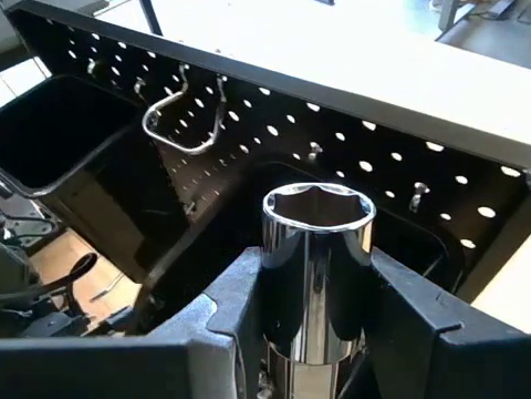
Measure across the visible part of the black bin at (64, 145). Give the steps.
Actual size: about 8.2 cm
Opposite edges: (54, 211), (133, 104)
Size in the image = sqrt((133 - 54)^2 + (211 - 104)^2) = 133 px
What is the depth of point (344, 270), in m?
0.08
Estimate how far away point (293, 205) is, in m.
0.10
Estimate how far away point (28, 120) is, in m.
0.24
